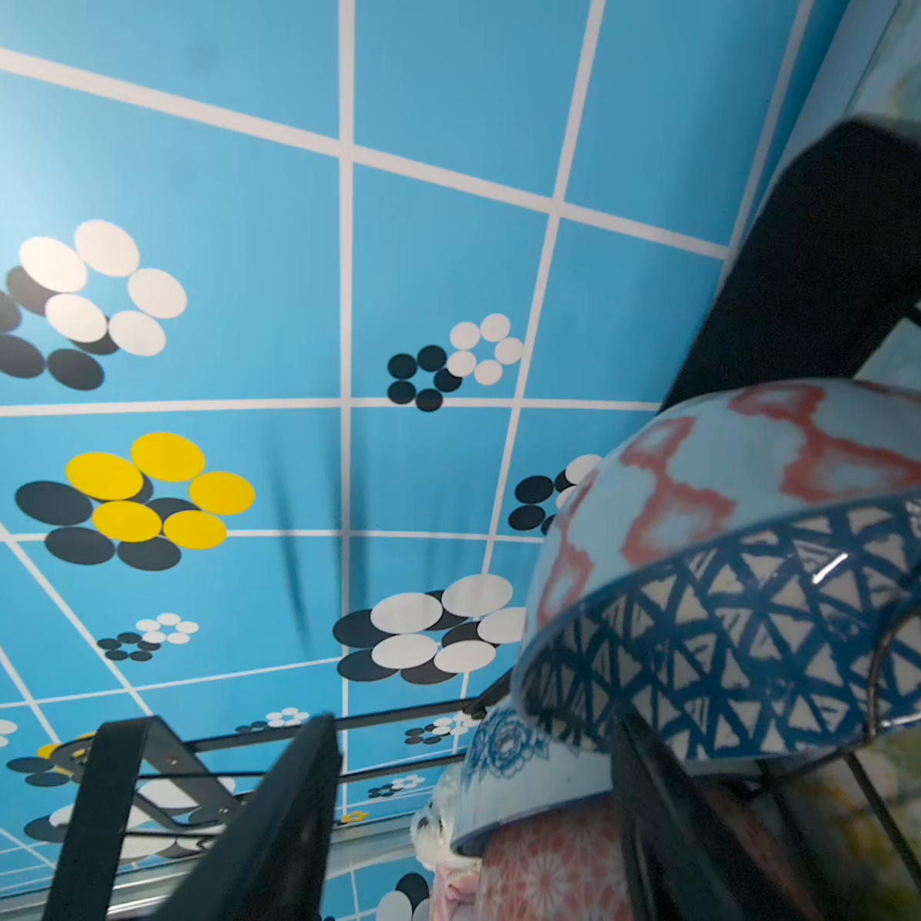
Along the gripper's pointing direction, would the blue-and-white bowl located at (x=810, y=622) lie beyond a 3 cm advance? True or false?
true
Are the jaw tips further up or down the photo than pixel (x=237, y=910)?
up
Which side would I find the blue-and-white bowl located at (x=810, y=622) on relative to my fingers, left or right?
right
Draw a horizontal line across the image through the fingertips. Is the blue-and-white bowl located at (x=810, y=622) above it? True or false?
true
